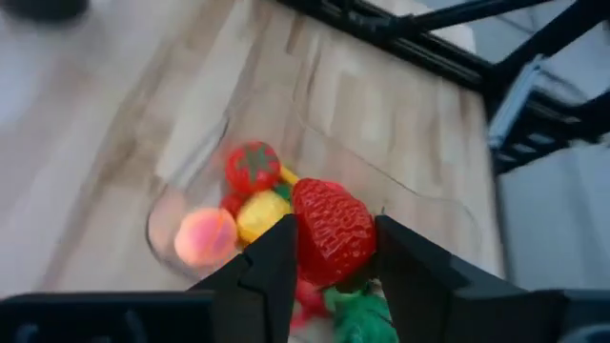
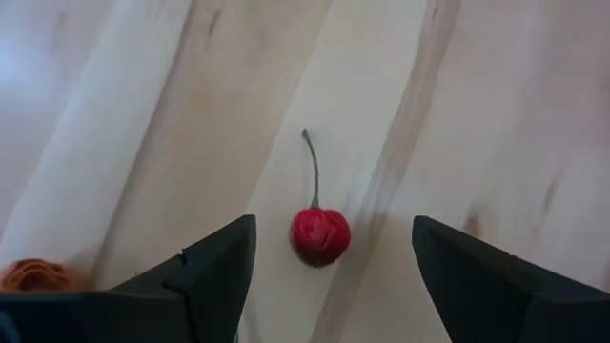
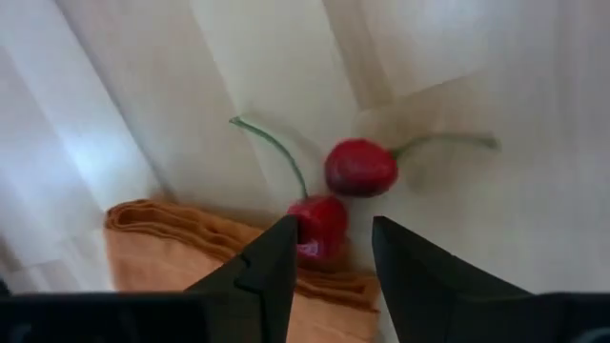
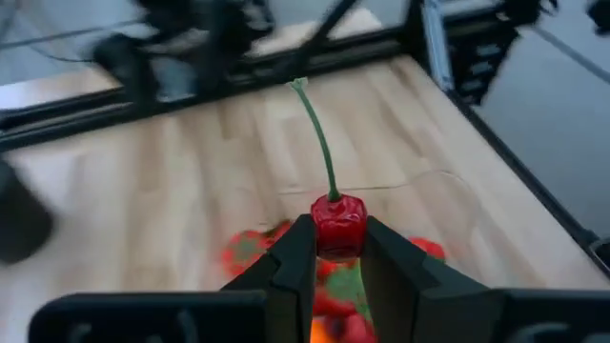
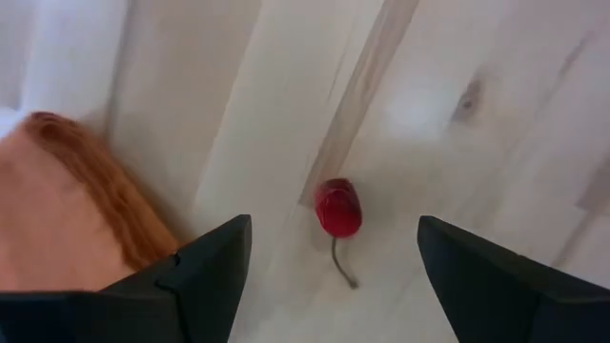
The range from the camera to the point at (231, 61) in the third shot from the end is five inches.
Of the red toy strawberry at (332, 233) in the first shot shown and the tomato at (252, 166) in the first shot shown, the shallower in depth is the red toy strawberry.
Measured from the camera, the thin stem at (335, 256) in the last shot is six inches away.
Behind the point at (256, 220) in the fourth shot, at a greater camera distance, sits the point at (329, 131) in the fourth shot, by three inches.
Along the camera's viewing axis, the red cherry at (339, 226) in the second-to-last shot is four inches out.
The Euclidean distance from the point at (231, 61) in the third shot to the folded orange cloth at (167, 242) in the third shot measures three inches.
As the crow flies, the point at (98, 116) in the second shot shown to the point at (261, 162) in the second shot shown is three inches.
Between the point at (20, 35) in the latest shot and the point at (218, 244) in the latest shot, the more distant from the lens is the point at (20, 35) in the latest shot.
